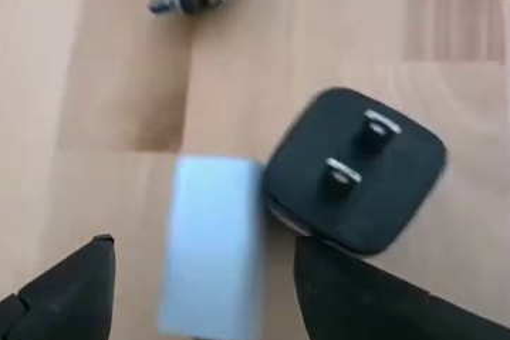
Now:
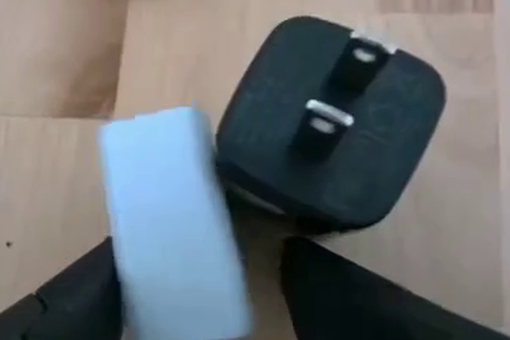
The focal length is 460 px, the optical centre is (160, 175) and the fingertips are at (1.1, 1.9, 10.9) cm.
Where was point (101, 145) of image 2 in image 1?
[170, 174]
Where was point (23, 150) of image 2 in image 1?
[105, 176]
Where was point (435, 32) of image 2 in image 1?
[453, 77]
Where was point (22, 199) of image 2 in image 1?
[103, 216]
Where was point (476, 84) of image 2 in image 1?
[491, 122]
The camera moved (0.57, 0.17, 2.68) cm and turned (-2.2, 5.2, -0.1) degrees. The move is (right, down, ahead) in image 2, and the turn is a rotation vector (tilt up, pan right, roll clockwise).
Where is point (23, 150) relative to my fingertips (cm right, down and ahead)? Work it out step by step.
Same point in image 1: (105, 176)
Lens distortion: small
Corrected for the turn = (105, 176) rotated by (2.2, -5.2, 0.1) degrees = (62, 158)
Disparity in x = 62 − 23 = 39 px
Pixels from centre = 62 − 160 = -98 px
Depth = (focal length × move right − pixels from centre × move ahead) / disparity = (460 × 0.57 − (-98) × 2.68) / 39 = (262.2 − (-262.64)) / 39 = 524.84 / 39 = 13.5 cm
Right of the camera = (x − centre x) × depth / focal length = (23 − 160) × 13.5 / 460 = -4.0 cm
Down from the camera = (y − centre y) × depth / focal length = (150 − 175) × 13.5 / 460 = -0.7 cm
Offset = (right, down, depth) − fingertips = (-4.0, -0.7, 13.5) − (1.1, 1.9, 10.9) = (-5.1, -2.6, 2.6) cm
If I closed now, would that point be between the fingertips? no
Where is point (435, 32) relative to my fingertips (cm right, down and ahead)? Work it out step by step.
Same point in image 1: (453, 77)
Lens distortion: small
Corrected for the turn = (453, 77) rotated by (2.2, -5.2, 0.1) degrees = (400, 64)
Disparity in x = 400 − 435 = -35 px
Pixels from centre = 400 − 160 = 240 px
Depth = (focal length × move right − pixels from centre × move ahead) / disparity = (460 × 0.57 − 240 × 2.68) / (-35) = (262.2 − 643.2) / (-35) = -381 / (-35) = 10.9 cm
Right of the camera = (x − centre x) × depth / focal length = (435 − 160) × 10.9 / 460 = 6.5 cm
Down from the camera = (y − centre y) × depth / focal length = (32 − 175) × 10.9 / 460 = -3.4 cm
Offset = (right, down, depth) − fingertips = (6.5, -3.4, 10.9) − (1.1, 1.9, 10.9) = (5.4, -5.3, 0.0) cm
If I closed now, would that point be between the fingertips? no
